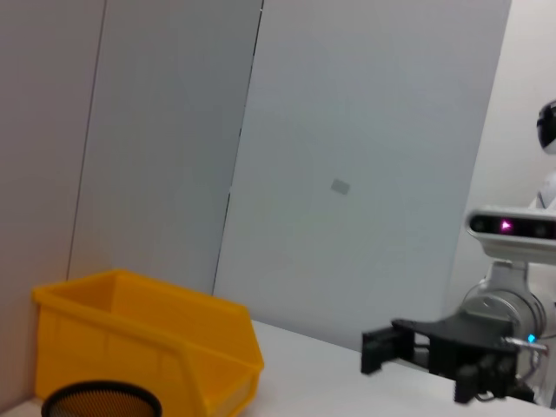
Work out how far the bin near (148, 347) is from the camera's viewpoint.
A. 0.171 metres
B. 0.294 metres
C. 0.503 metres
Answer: C. 0.503 metres
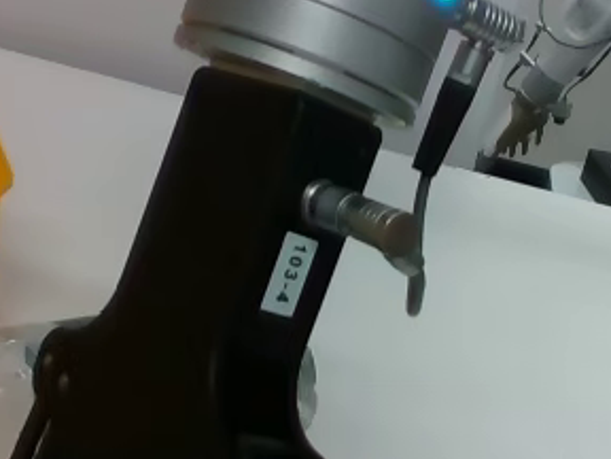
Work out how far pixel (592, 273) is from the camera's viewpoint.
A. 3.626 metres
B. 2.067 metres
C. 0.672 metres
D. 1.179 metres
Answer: C. 0.672 metres
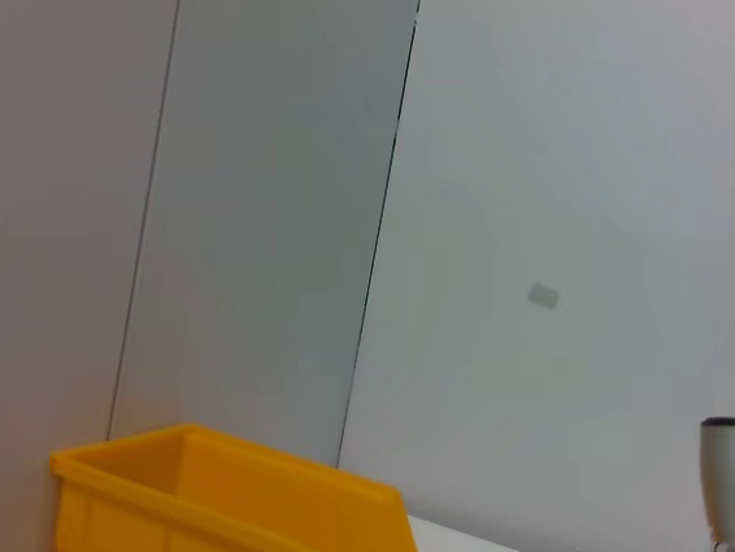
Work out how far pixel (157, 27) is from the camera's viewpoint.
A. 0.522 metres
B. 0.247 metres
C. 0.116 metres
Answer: A. 0.522 metres
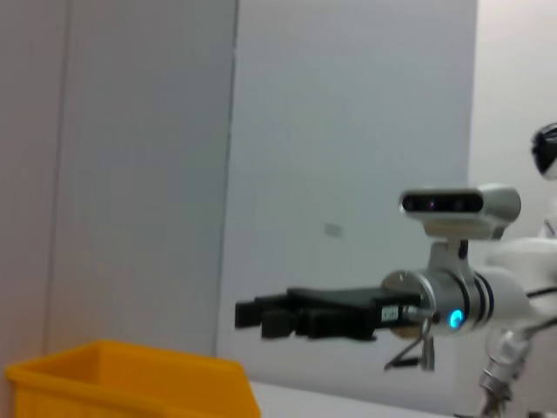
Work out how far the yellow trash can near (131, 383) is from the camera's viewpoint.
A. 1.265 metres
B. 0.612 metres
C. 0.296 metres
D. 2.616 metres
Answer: B. 0.612 metres
